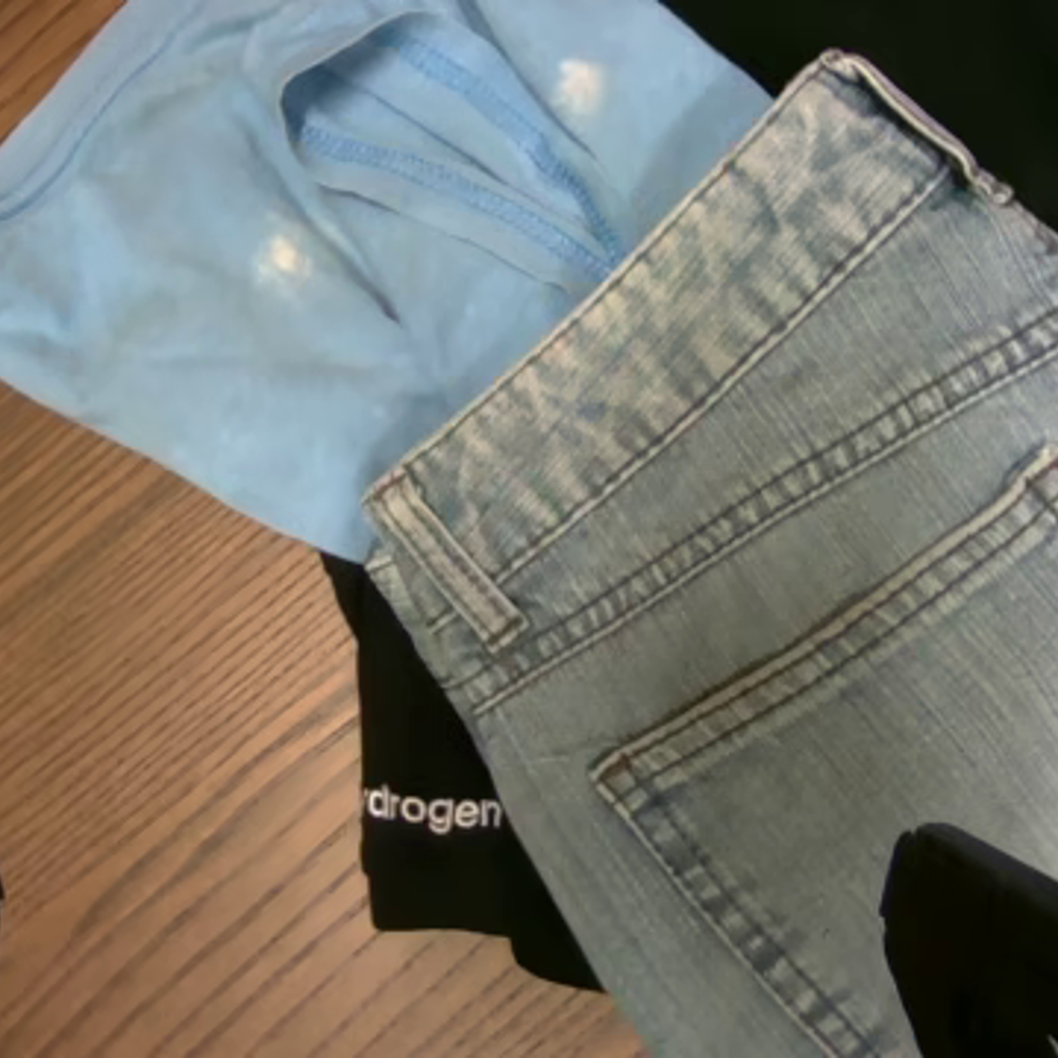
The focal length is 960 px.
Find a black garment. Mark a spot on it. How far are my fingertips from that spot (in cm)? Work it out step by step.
Where the fingertips would meet: pixel (436, 875), depth ≈ 9.5 cm
Black garment: pixel (451, 871), depth ≈ 26.0 cm
Ahead = object depth - fingertip depth = 26.0 - 9.5 = 16.5 cm
Right of the fingertips ≈ 0.4 cm
Down from the fingertips ≈ 5.9 cm
Total distance = sqrt(ahead^2 + right^2 + down^2) = sqrt(16.5^2 + 0.4^2 + 5.9^2) = 17.5 cm
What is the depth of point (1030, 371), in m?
0.216
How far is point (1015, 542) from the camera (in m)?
0.217
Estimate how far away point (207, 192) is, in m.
0.281
